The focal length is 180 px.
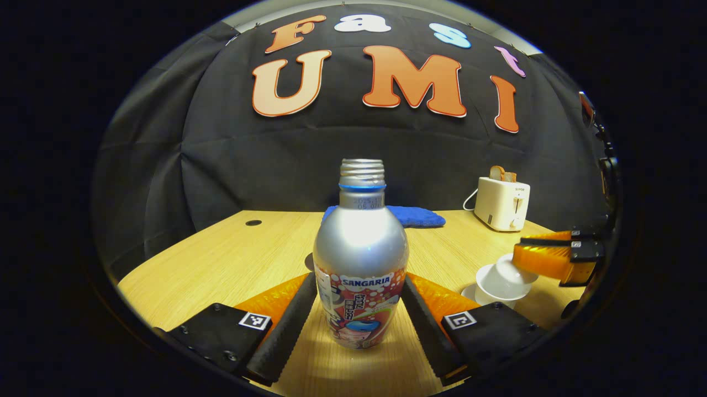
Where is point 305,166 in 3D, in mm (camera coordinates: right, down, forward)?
(-146, -124, 511)

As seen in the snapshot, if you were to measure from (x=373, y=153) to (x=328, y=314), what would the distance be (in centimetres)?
47.3

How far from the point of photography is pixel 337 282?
0.10 metres

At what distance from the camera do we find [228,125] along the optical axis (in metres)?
0.44

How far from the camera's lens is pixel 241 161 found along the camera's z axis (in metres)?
0.49

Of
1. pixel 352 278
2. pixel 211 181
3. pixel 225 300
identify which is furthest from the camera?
pixel 211 181

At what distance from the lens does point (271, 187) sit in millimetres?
532

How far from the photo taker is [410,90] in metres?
0.41

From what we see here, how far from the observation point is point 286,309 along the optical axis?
0.09m

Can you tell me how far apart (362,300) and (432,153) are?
0.53 metres

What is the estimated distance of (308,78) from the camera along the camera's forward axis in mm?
402

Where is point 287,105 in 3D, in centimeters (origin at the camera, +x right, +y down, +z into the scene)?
(-20.0, -33.7, 43.3)

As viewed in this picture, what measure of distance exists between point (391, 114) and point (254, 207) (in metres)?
0.57

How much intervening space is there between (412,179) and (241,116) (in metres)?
0.62

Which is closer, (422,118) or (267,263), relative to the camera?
(267,263)

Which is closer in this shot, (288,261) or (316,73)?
(288,261)

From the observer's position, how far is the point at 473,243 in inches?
12.74

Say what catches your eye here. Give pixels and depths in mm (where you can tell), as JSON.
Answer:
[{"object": "water bottle", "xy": [360, 264]}, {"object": "white teacup", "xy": [494, 286]}, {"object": "table", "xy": [232, 259], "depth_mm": 269}, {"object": "lid", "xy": [516, 270]}]
